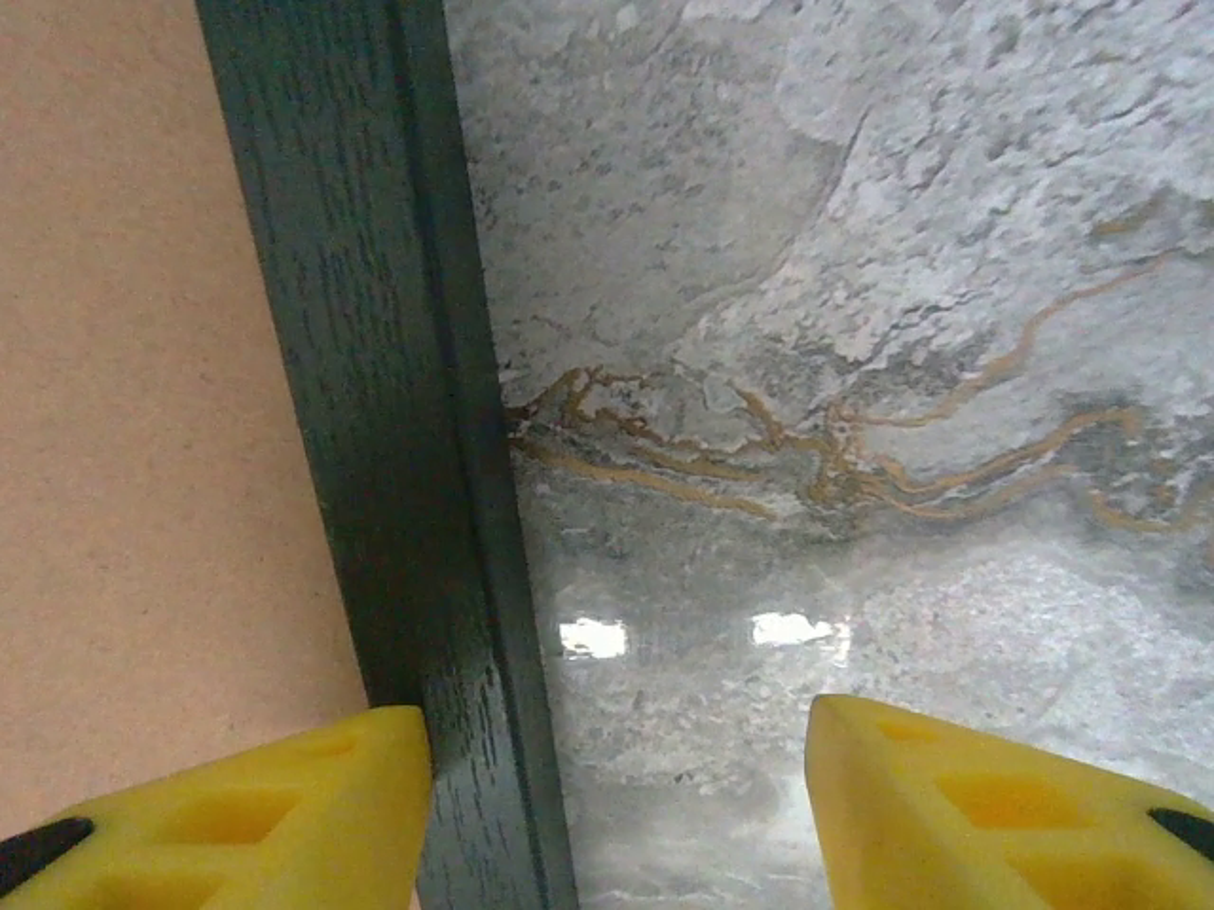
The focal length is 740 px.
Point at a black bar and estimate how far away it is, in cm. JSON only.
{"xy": [334, 90], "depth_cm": 7.6}
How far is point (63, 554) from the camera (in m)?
0.115
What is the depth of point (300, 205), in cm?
8.0
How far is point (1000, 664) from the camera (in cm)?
12.0
